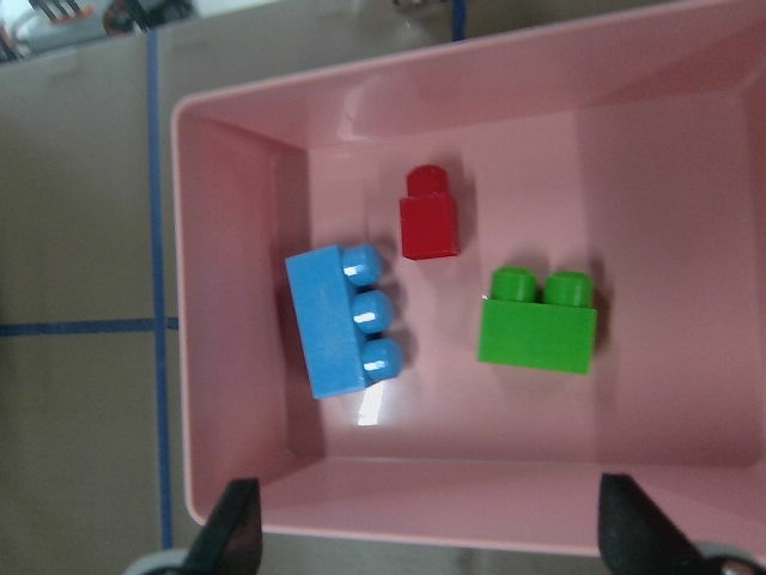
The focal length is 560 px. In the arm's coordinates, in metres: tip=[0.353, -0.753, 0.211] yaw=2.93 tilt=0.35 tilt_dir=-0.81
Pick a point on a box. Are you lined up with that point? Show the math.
Box: pixel (600, 143)
Where the gripper would land: (500, 400)
Gap right in the picture: about 0.067 m
Gap up in the picture: about 0.158 m
Picture right, in the arm's axes = (cos(yaw), sin(yaw)) = (cos(2.93), sin(2.93)) = (-0.978, 0.210)
Picture up, in the arm's axes = (-sin(yaw), cos(yaw)) = (-0.210, -0.978)
Move = gap right * picture right + gap up * picture up = 0.067 * (-0.978, 0.210) + 0.158 * (-0.210, -0.978) = (-0.099, -0.140) m
New position = tip + move = (0.353, -0.753) + (-0.099, -0.140) = (0.254, -0.893) m
Distance to move = sqrt((-0.099)^2 + (-0.140)^2) = 0.171 m
Lined up (within 0.02 m)? 0.171 >= 0.02, so no
